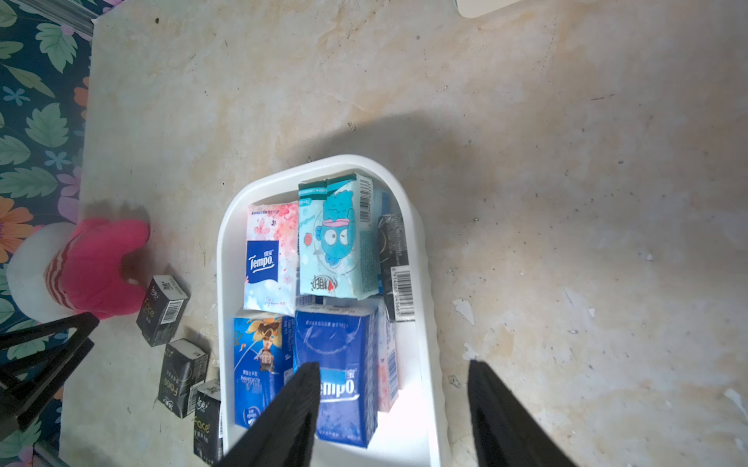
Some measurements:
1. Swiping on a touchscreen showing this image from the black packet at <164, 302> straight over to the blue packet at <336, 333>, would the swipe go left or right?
right
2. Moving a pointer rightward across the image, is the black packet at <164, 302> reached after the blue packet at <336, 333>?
no
